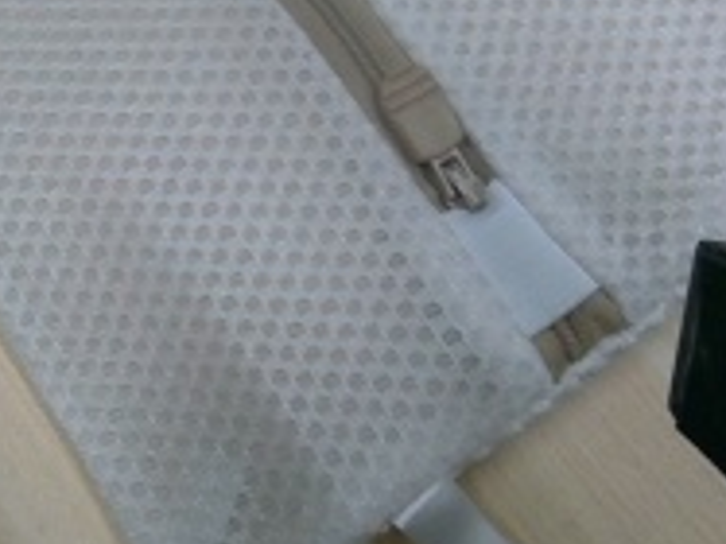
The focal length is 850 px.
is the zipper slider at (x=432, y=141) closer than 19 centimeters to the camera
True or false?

True

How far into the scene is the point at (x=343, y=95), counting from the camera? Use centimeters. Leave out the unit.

15.1

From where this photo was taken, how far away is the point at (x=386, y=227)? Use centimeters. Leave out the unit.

14.9

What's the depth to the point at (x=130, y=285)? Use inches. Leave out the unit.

5.7

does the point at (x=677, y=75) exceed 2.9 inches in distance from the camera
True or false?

True

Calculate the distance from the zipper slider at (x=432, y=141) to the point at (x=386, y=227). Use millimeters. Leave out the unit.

17

